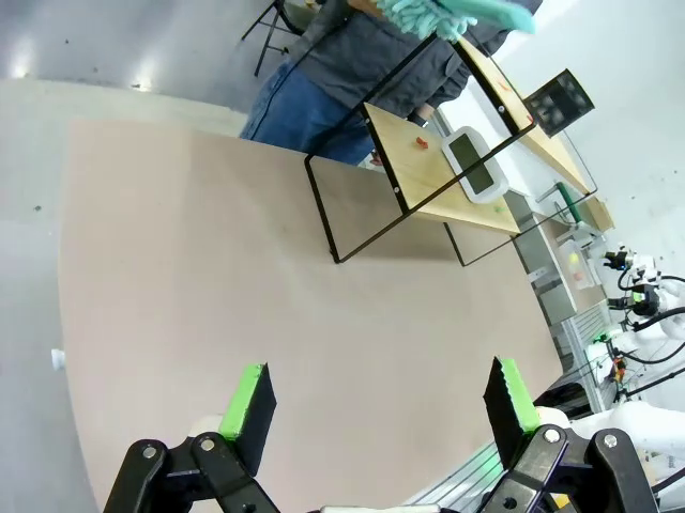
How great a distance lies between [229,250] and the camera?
490mm

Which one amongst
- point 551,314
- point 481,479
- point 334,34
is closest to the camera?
point 334,34

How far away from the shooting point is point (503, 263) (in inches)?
41.38

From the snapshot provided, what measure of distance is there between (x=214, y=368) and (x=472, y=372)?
51.3 centimetres

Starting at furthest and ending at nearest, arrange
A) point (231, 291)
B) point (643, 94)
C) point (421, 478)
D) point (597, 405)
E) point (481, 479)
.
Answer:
point (643, 94), point (597, 405), point (481, 479), point (421, 478), point (231, 291)

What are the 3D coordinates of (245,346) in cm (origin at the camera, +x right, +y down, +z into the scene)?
(-11.5, 10.0, 44.3)

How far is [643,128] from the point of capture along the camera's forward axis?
8.609ft

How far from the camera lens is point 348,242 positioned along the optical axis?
25.69 inches

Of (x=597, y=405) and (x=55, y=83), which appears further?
(x=597, y=405)

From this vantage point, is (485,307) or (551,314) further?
(551,314)

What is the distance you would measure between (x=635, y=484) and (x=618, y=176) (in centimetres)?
383.9

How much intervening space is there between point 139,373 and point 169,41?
225.2cm

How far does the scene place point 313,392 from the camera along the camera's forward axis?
0.47m

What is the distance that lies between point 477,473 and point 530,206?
5.079ft

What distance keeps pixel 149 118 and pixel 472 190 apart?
1554 millimetres

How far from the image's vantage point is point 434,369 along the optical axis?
64.6cm

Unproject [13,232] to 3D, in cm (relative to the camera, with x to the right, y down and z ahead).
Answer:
(-113.0, -10.3, 98.2)

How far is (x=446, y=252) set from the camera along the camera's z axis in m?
0.85

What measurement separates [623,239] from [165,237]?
3692mm

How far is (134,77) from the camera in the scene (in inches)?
63.22

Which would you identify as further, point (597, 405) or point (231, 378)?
point (597, 405)

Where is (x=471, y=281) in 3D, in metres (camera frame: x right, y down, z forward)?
(0.298, 0.045, 0.870)

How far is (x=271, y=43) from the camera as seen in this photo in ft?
8.20
